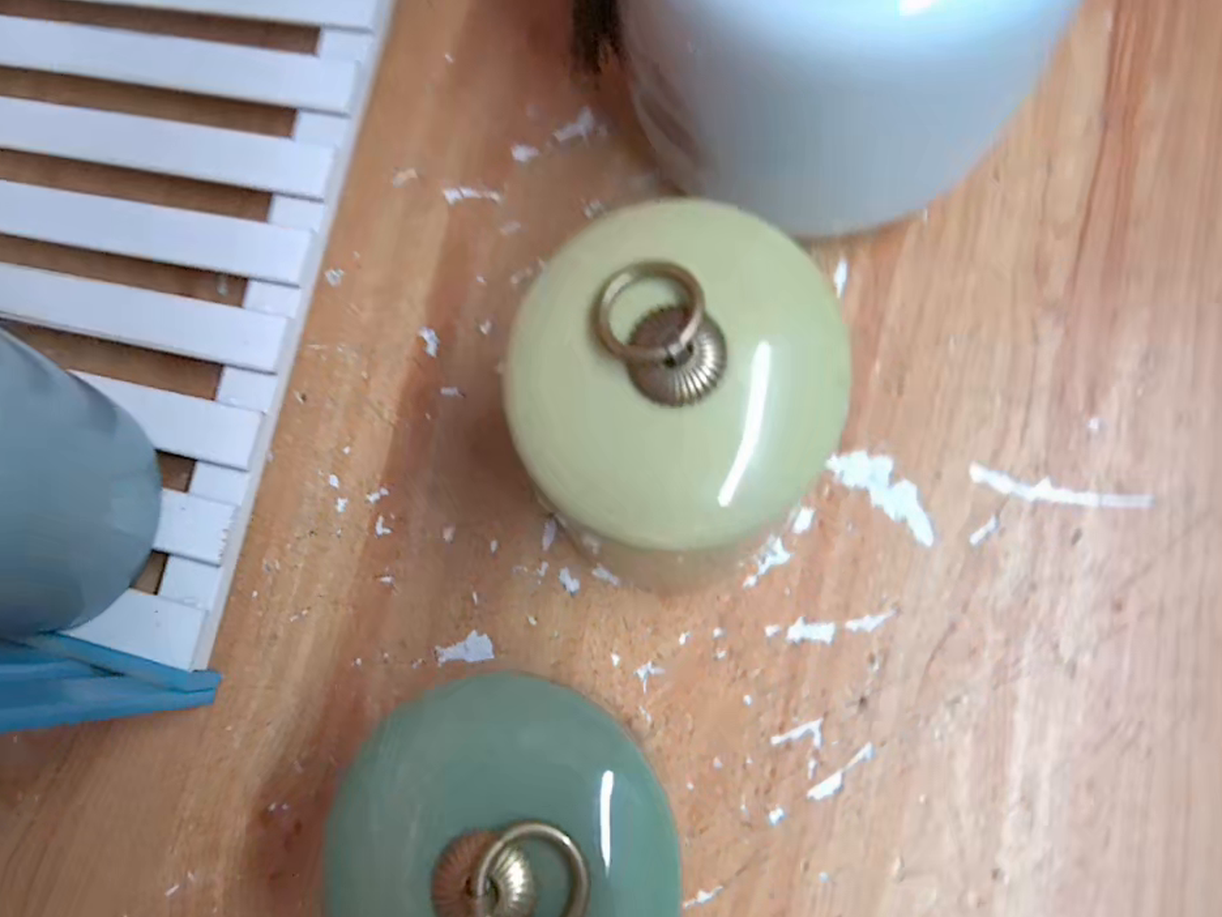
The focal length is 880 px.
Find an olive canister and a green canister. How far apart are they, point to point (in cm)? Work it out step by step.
Olive canister: at (683, 350), depth ~ 19.1 cm
Green canister: at (500, 840), depth ~ 18.0 cm
Gap in the image plane ~ 10.4 cm
Depth gap = 19.1 - 18.0 = 1.1 cm
Distance = sqrt(gap in the image plane**2 + depth gap**2) = sqrt(10.4**2 + 1.1**2) = 10.5 cm
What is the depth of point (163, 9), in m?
0.34
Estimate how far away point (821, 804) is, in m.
0.26
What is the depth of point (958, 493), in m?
0.27
